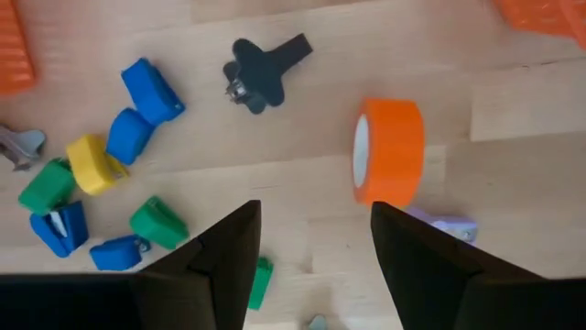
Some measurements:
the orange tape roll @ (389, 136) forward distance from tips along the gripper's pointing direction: 0.040 metres
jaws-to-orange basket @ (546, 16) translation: 0.114 metres right, then 0.073 metres up, then 0.065 metres forward
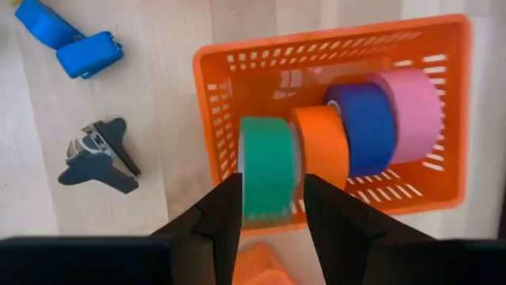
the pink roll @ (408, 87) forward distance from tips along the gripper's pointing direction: 0.049 metres
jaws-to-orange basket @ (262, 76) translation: 0.003 metres left, then 0.034 metres up, then 0.100 metres forward
